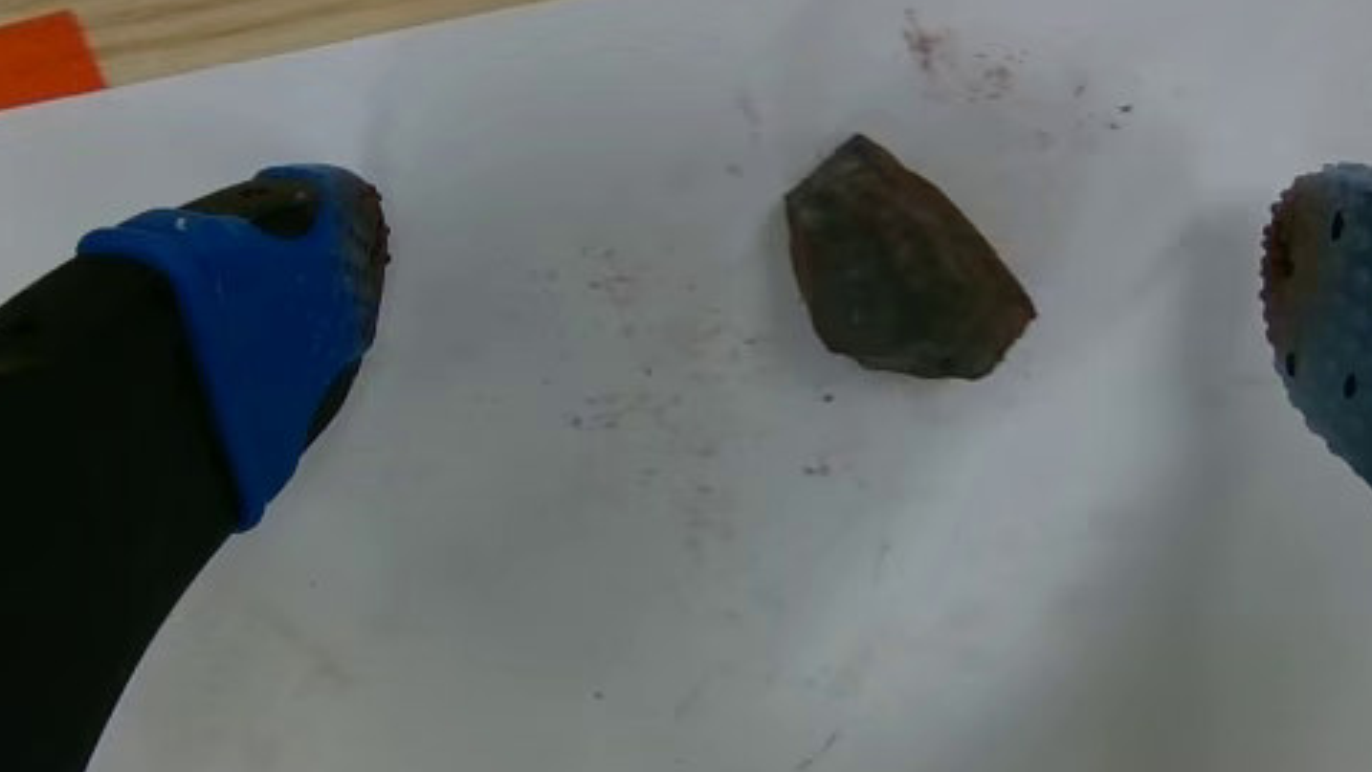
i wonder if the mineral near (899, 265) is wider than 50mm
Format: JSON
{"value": false}
